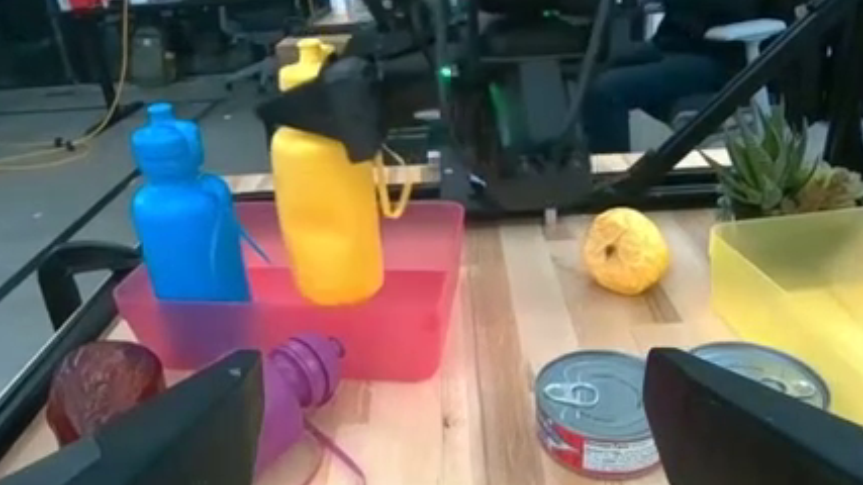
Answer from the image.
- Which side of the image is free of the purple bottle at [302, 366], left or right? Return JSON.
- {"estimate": "right"}
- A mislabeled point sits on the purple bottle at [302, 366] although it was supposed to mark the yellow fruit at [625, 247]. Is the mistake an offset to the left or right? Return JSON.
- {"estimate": "left"}
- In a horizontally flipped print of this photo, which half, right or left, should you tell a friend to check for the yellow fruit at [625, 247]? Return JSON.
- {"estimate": "left"}
